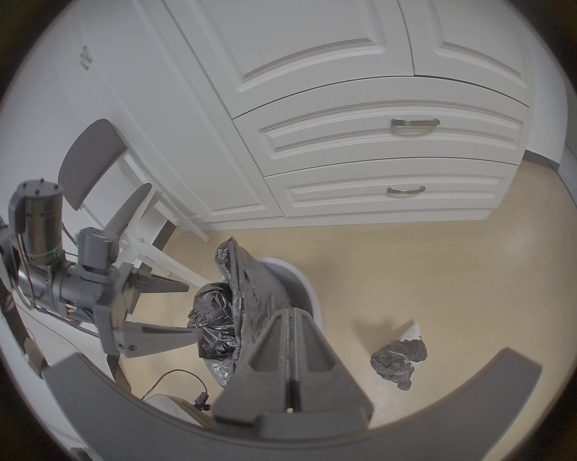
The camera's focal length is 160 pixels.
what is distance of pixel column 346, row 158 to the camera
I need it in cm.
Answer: About 34.4 cm.
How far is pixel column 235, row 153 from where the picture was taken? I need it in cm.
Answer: About 39.4 cm.
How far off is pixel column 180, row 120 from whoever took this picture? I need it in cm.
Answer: About 31.8 cm.
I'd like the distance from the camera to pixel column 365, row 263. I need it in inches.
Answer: About 17.7 in.
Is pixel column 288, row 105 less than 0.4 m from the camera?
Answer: Yes.
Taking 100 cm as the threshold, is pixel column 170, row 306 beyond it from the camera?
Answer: No.
